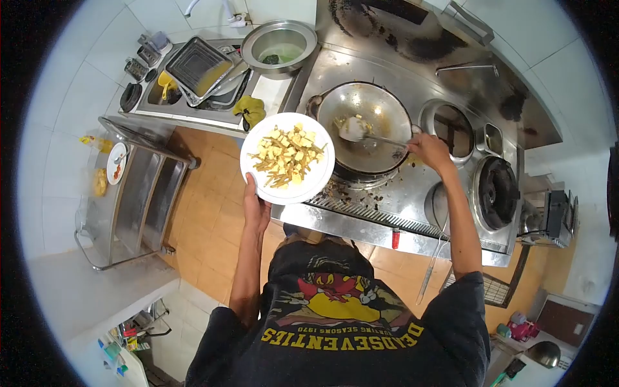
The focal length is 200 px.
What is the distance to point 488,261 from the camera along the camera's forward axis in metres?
0.68

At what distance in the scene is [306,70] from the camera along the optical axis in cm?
66.5

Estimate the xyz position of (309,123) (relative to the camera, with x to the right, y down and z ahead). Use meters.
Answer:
(-0.029, -0.173, 0.472)

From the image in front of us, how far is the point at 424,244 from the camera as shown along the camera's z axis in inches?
25.89

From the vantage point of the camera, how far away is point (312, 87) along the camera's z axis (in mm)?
702

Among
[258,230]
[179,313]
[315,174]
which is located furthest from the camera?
[179,313]

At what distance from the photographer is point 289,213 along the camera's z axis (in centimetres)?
64.6

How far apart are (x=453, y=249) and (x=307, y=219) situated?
450 millimetres

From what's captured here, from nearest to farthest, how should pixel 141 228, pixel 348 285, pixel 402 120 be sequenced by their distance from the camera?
pixel 348 285
pixel 402 120
pixel 141 228

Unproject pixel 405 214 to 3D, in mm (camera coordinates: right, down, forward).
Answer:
(316, 82, 697)

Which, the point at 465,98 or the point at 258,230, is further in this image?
the point at 465,98

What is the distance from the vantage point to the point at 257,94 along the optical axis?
2.388 ft

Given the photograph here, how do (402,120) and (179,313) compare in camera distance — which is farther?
(179,313)

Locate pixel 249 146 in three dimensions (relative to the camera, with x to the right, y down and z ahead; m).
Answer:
(-0.174, -0.113, 0.448)

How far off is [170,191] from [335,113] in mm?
1292

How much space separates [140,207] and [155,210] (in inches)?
13.48

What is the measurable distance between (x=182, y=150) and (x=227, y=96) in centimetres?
91.4

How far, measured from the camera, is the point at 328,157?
18.47 inches

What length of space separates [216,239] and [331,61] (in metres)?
1.39

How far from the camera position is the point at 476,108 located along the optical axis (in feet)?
2.16

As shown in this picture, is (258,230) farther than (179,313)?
No

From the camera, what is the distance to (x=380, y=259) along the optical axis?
142.6cm

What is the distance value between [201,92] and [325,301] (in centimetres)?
93.9
